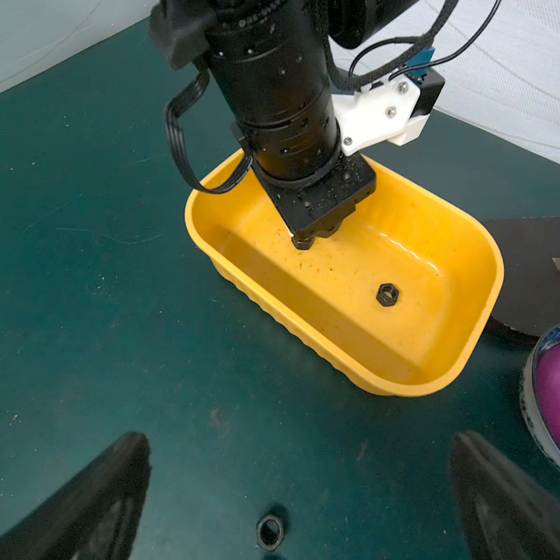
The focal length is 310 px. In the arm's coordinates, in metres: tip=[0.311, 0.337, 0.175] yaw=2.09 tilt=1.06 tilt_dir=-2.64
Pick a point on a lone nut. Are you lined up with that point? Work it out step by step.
Lone nut: pixel (269, 532)
Where the gripper would land, going straight down: (286, 481)
Error right in the picture ≈ -0.011 m
Error up in the picture ≈ -0.027 m
Picture right, in the arm's axes = (cos(yaw), sin(yaw)) = (cos(2.09), sin(2.09)) = (-0.496, 0.868)
Picture up, in the arm's axes = (-sin(yaw), cos(yaw)) = (-0.868, -0.496)
Move = error right × picture right + error up × picture up = -0.011 × (-0.496, 0.868) + (-0.027) × (-0.868, -0.496) = (0.029, 0.004) m
New position = tip + move = (0.311, 0.337) + (0.029, 0.004) = (0.340, 0.341) m
Distance to move = √(0.029² + 0.004²) = 0.029 m
Lined up (within 0.02 m)? 0.029 ≥ 0.02, so no
